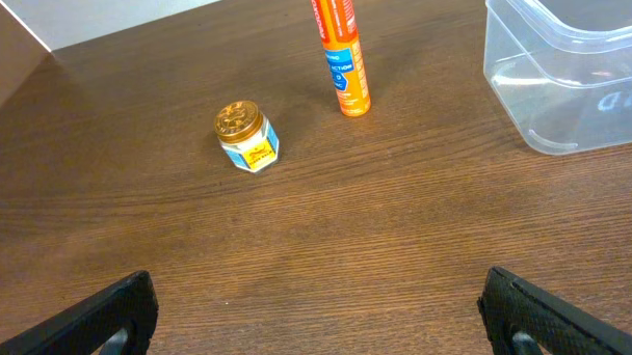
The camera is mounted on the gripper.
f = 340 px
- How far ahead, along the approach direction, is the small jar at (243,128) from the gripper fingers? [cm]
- 17.8cm
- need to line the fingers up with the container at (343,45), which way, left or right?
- Right
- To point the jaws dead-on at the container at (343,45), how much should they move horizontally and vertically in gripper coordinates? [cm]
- Right: 1.6cm, up: 4.5cm
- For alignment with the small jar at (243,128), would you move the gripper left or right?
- Left
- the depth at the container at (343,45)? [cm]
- 25.1cm
